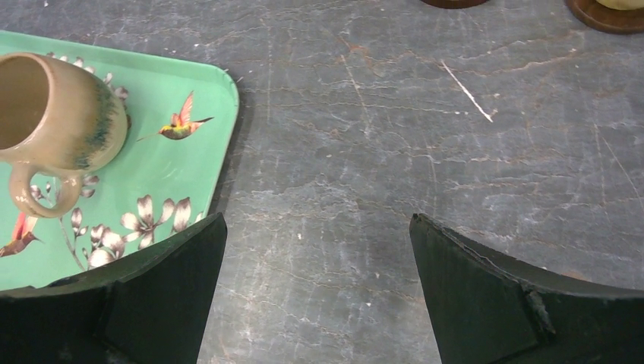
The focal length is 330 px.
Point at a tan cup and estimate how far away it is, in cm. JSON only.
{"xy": [63, 121], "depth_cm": 25.3}
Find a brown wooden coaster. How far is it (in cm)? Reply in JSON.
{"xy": [616, 22], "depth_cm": 25.7}
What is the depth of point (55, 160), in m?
0.26
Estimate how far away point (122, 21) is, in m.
0.37
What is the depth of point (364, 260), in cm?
27.0
